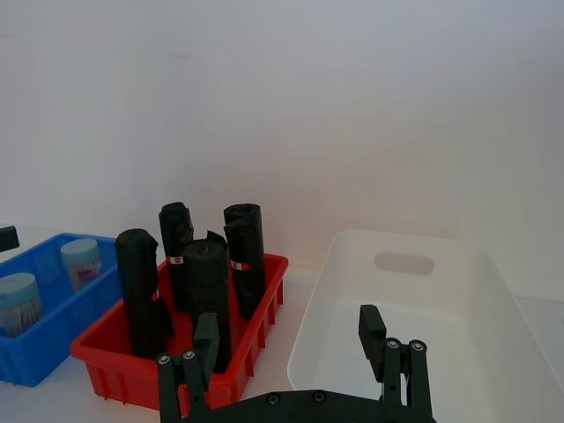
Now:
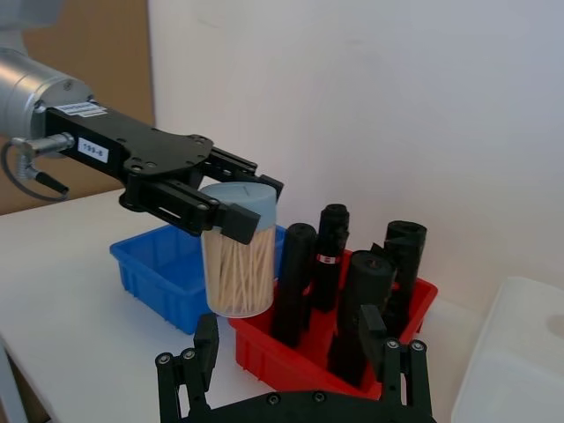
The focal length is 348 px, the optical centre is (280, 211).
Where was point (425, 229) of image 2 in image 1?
[258, 207]
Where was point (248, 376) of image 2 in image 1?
[113, 404]
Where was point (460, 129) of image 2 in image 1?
[274, 112]
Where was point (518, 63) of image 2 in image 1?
[304, 47]
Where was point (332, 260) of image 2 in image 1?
[181, 259]
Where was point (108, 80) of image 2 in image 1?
out of view
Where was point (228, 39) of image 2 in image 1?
[21, 48]
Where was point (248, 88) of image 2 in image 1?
[60, 101]
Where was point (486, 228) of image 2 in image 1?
[317, 195]
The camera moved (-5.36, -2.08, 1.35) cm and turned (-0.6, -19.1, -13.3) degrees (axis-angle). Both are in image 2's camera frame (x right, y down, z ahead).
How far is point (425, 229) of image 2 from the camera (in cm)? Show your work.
Match in image 1: (258, 207)
Lens distortion: small
With the camera's turn undone = (258, 207) rotated by (0.6, 19.1, 13.3) degrees = (377, 212)
Parallax in x = 377 − 425 = -48 px
Pixels from centre = 377 − 280 = 97 px
Depth = (focal length × move right − pixels from centre × move ahead) / parallax = (348 × (-5.36) − 97 × 1.35) / (-48) = (-1865.28 − 130.95) / (-48) = -1996.23 / (-48) = 41.6 cm
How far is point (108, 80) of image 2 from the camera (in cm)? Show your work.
Match in image 1: out of view, so can't triangulate
Depth by eye ≈ 80.5 cm
